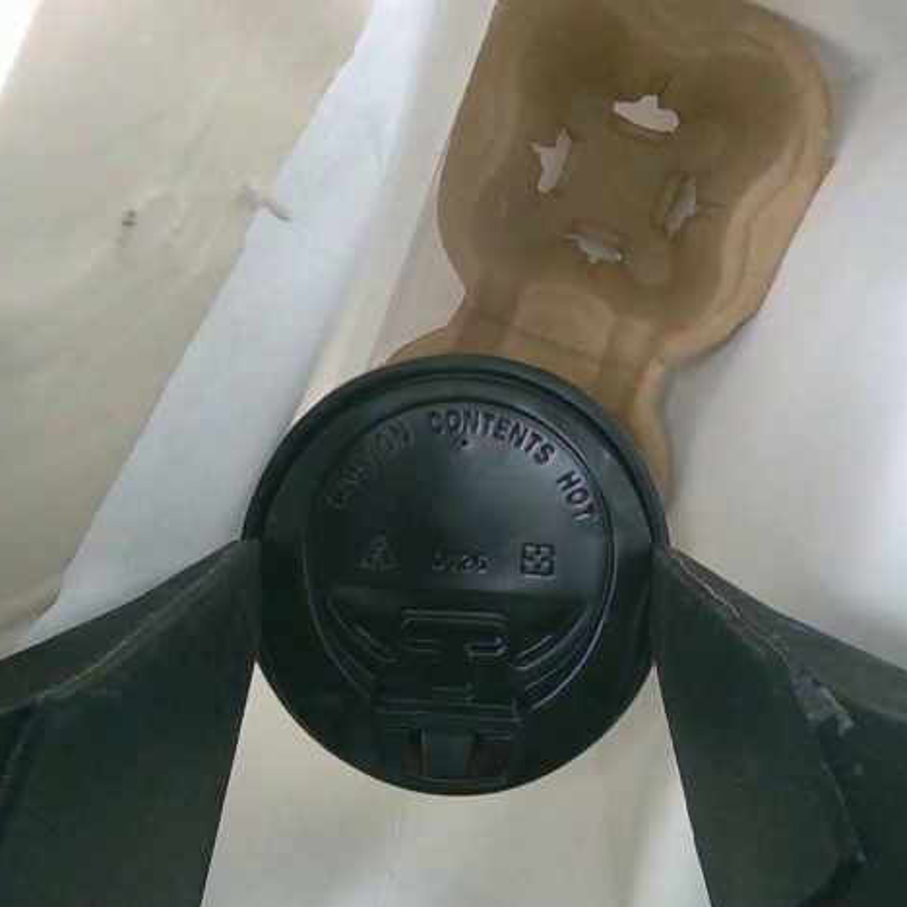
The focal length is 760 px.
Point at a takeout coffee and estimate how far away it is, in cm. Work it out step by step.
Position in the image: (456, 508)
Edge pixels: (456, 357), (456, 793)
Apparent size = 793 - 357 = 436 px
True size ≈ 8.3 cm
Depth = focal length · true size / apparent size = 760 · 8.3 / 436 = 14.5 cm
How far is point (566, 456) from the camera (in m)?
0.144
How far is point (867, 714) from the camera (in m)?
0.069
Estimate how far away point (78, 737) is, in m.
0.078
